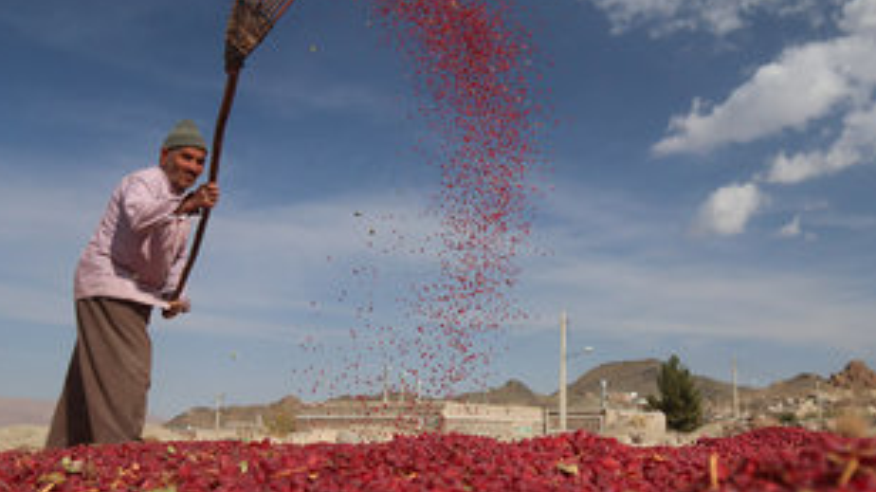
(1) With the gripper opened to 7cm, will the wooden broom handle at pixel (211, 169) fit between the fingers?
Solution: yes
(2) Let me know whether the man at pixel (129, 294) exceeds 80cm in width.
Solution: no
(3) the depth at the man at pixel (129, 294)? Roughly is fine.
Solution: 458cm
